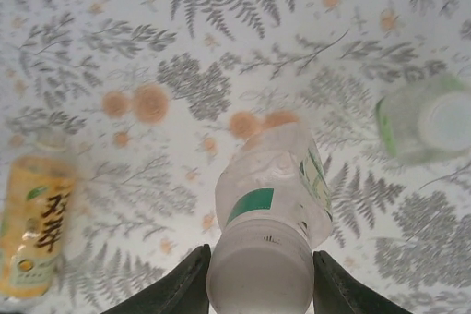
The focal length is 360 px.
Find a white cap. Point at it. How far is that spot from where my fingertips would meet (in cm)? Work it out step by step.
Where the fingertips would meet: at (263, 255), depth ≈ 14.9 cm
White cap: at (453, 122), depth ≈ 20.1 cm
Ahead = object depth − fingertip depth = 20.1 − 14.9 = 5.2 cm
Right of the fingertips ≈ 10.6 cm
Down from the fingertips ≈ -6.8 cm
Total distance = √(ahead² + right² + down²) = √(5.2² + 10.6² + (-6.8)²) = 13.6 cm
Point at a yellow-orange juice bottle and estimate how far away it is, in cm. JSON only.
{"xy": [41, 183], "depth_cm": 37.6}
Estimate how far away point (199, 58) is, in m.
0.373
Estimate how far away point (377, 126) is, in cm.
35.8
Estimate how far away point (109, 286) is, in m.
0.458
